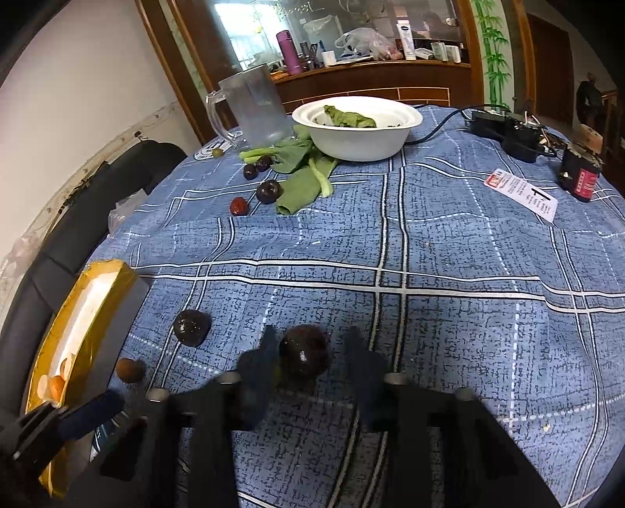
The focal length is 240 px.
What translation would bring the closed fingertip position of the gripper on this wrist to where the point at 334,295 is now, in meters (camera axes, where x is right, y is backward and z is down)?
(0.015, -0.022, -0.020)

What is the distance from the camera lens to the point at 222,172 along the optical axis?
1.173 ft

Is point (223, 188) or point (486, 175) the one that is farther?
point (223, 188)

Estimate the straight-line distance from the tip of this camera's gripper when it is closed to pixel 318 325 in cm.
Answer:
1.4

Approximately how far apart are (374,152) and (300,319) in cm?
18.9

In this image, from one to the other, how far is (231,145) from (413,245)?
0.451 m

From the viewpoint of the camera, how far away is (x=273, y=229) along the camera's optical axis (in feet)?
0.685

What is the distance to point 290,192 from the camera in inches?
9.57

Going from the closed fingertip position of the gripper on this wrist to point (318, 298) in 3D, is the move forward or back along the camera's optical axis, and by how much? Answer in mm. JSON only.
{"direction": "forward", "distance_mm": 24}

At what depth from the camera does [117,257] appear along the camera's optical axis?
0.289 meters

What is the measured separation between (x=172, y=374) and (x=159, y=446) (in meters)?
0.125

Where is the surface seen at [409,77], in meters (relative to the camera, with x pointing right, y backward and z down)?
(0.373, -0.612, -0.708)

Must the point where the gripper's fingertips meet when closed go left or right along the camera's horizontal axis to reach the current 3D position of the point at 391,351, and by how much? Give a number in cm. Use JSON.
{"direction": "right", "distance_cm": 4.5}

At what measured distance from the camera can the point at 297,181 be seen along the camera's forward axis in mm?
256

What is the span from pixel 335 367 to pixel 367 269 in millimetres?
67

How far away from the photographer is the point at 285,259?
182 millimetres

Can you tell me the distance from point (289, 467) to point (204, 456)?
0.254 feet

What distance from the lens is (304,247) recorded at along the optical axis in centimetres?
18.5

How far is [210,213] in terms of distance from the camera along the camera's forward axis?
0.898ft

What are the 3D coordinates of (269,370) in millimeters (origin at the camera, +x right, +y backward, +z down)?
(-14, -82, 37)

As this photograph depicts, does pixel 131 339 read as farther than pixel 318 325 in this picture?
Yes

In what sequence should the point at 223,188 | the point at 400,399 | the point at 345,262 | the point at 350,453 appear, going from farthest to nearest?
the point at 223,188, the point at 345,262, the point at 350,453, the point at 400,399

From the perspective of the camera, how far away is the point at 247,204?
0.848 feet

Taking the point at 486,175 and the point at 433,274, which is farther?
the point at 486,175

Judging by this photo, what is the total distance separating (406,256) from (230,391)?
0.444 feet

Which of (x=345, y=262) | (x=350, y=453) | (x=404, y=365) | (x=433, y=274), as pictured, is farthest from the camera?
(x=345, y=262)

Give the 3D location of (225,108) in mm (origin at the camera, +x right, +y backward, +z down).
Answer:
(-441, -999, -851)
